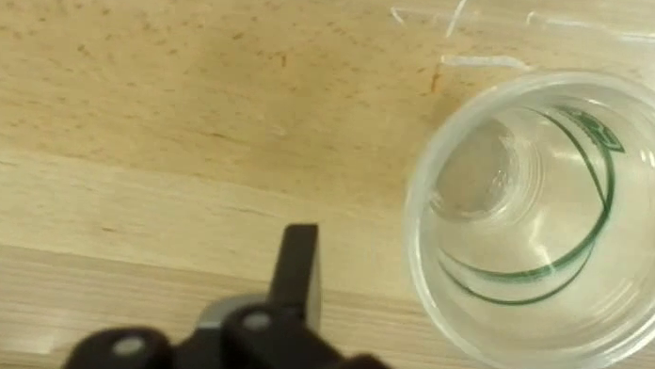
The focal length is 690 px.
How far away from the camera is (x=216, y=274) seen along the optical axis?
32.1 cm

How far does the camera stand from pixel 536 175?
30.5 cm

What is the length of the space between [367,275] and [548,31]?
14.0cm

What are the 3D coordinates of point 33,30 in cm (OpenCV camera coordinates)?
(-11.8, -6.2, 29.6)

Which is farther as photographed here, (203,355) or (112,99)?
(112,99)

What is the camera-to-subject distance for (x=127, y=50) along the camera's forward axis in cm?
29.8

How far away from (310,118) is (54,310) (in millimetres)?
144

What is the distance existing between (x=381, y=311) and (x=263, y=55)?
12.9cm

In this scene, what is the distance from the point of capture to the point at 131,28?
297mm

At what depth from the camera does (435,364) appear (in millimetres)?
337

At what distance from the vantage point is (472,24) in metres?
0.311

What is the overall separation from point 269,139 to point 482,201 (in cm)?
9.9

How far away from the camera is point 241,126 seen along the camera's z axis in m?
0.308

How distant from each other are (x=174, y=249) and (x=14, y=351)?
8.7 centimetres

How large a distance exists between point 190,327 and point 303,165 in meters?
0.093

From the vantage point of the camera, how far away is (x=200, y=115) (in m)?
0.306

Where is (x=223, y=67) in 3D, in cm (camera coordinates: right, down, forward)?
(-4.3, -4.9, 30.2)

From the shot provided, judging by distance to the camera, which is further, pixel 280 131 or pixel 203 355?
pixel 280 131

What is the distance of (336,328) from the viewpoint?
1.076ft

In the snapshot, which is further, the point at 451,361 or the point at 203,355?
the point at 451,361

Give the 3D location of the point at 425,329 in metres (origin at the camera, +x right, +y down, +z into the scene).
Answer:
(0.048, 0.071, 0.331)
